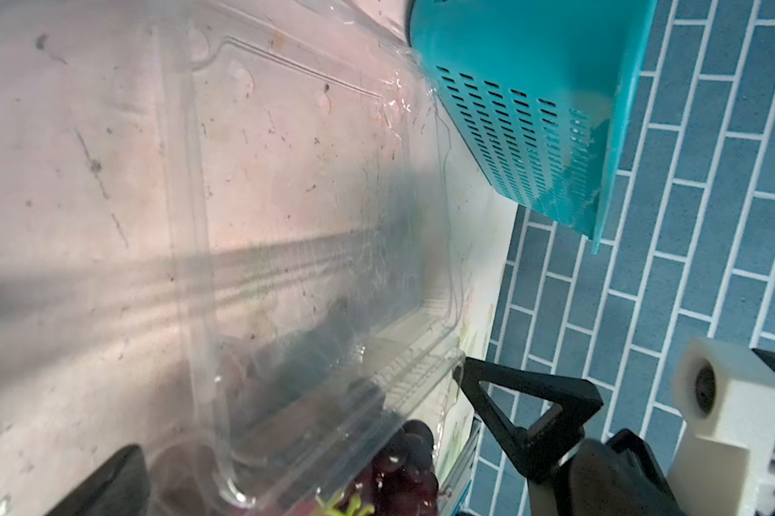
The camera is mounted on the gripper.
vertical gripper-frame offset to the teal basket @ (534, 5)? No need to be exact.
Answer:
That's 3 inches up, gripper frame.
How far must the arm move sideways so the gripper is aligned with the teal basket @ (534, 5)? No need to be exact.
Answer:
That's 3 inches right.
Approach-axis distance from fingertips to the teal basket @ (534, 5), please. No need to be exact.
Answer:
That'd be 5 inches.
